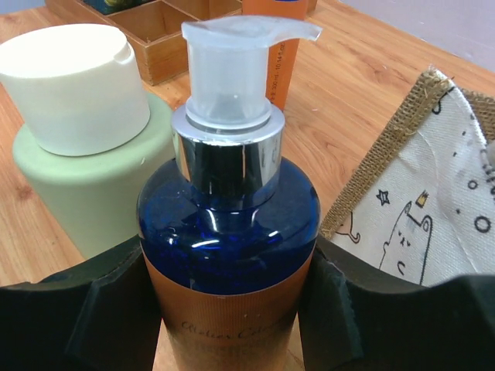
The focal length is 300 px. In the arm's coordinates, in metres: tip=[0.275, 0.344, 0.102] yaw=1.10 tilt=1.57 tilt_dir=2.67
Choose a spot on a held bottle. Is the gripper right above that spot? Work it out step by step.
Held bottle: pixel (230, 233)
Spot straight below the gripper: (225, 289)
Error right in the image ≈ -0.002 m
Error up in the image ≈ -0.042 m (measured in the arm's xy plane; from this camera angle, the point appears above the landing spot)
Image right, in the arm's axes = (cos(yaw), sin(yaw)) = (cos(1.10), sin(1.10)) = (0.454, 0.891)
Image up, in the arm's axes = (-sin(yaw), cos(yaw)) = (-0.891, 0.454)
Move = error right × image right + error up × image up = -0.002 × (0.454, 0.891) + (-0.042) × (-0.891, 0.454) = (0.037, -0.021) m
Goal = tip + move = (0.275, 0.344) + (0.037, -0.021) = (0.312, 0.323) m
Distance to move = √(0.037² + (-0.021)²) = 0.043 m
Lined up (within 0.02 m)? 0.043 ≥ 0.02, so no
